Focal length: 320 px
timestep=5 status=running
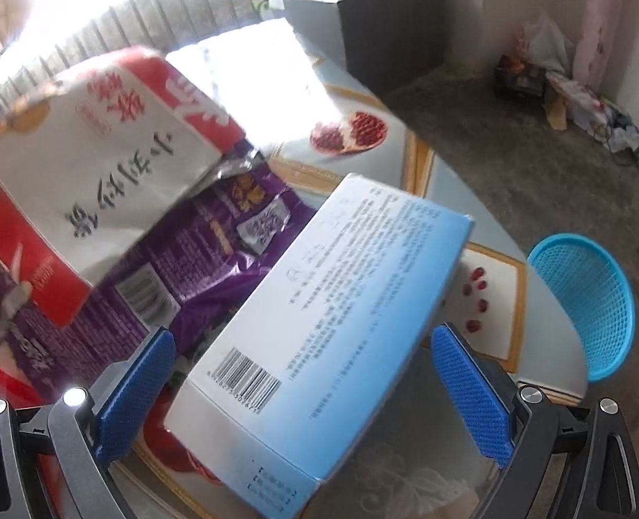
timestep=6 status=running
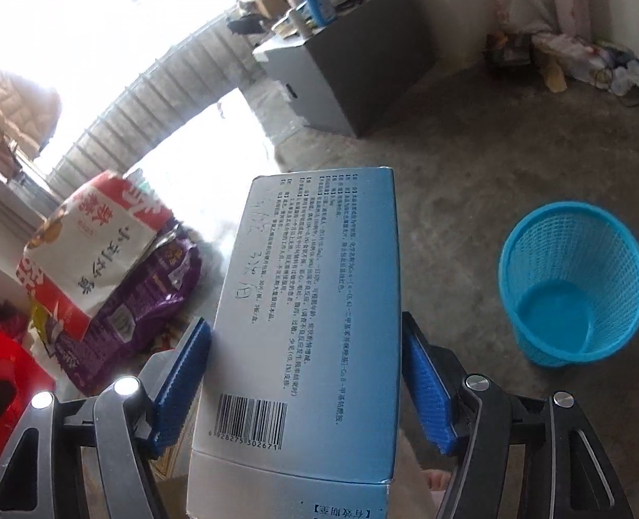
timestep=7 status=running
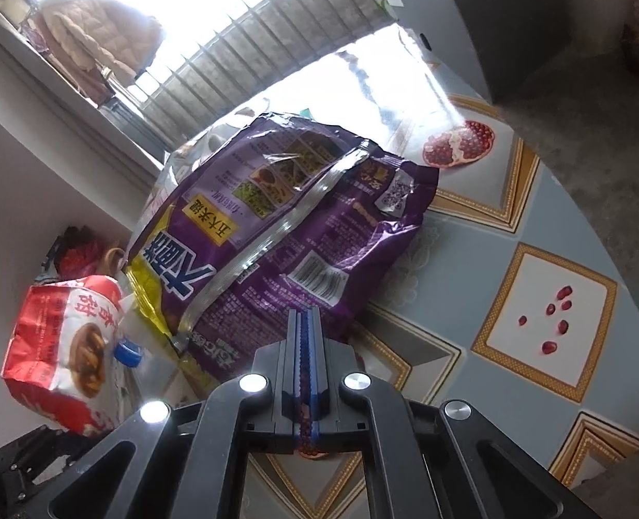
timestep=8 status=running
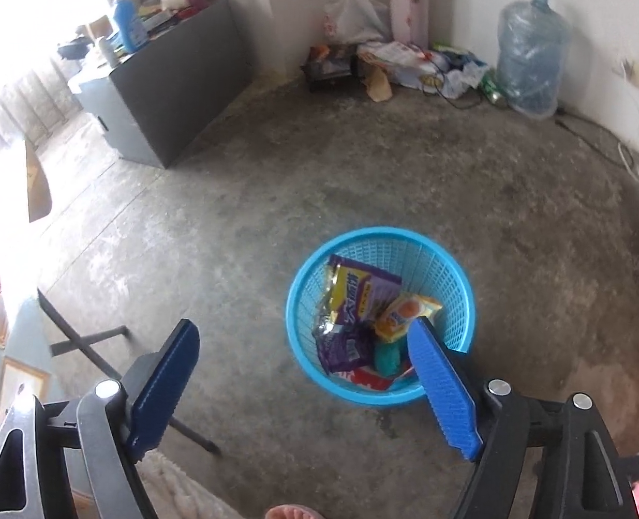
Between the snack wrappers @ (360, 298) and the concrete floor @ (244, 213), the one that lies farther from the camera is the concrete floor.
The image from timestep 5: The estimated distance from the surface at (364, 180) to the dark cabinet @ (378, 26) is 931 millimetres.
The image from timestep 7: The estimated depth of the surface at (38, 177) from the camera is 887 millimetres.
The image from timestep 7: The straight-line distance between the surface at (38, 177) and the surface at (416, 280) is 1430 millimetres.
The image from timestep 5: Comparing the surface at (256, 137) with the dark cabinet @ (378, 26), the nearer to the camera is the surface at (256, 137).
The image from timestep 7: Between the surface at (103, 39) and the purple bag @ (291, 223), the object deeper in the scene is the surface at (103, 39).
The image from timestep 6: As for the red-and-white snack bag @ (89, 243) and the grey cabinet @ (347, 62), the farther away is the grey cabinet.
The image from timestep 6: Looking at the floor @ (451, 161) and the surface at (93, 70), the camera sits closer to the floor @ (451, 161).
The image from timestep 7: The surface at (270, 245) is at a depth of 206 millimetres.
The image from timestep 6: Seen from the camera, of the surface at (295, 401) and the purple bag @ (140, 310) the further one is the purple bag @ (140, 310).
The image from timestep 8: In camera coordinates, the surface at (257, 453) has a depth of 508 millimetres.
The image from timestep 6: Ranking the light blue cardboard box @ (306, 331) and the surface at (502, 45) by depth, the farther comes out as the surface at (502, 45).
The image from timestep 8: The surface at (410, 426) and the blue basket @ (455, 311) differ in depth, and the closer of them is the blue basket @ (455, 311).
